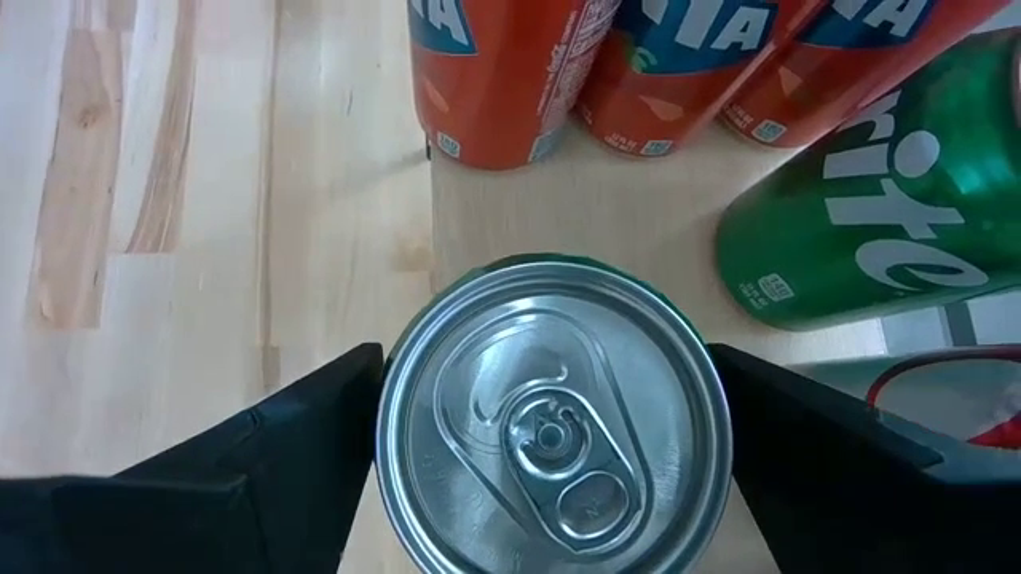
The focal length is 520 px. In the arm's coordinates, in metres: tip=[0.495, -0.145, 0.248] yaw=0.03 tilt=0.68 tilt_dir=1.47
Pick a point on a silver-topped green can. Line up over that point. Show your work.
Silver-topped green can: pixel (549, 423)
Where the gripper would land: (557, 370)
Offset right in the image ≈ -0.005 m
Offset up in the image ≈ -0.012 m
Image right, in the arm's axes = (cos(yaw), sin(yaw)) = (cos(0.03), sin(0.03)) = (1.000, 0.030)
Image up, in the arm's axes = (-sin(yaw), cos(yaw)) = (-0.030, 1.000)
Move = offset right × image right + offset up × image up = -0.005 × (1.000, 0.030) + (-0.012) × (-0.030, 1.000) = (-0.005, -0.012) m
Goal = tip + move = (0.495, -0.145) + (-0.005, -0.012) = (0.490, -0.157) m
Distance to move = √((-0.005)² + (-0.012)²) = 0.013 m
Lined up before moving (within 0.02 m)? 0.013 < 0.02, so yes
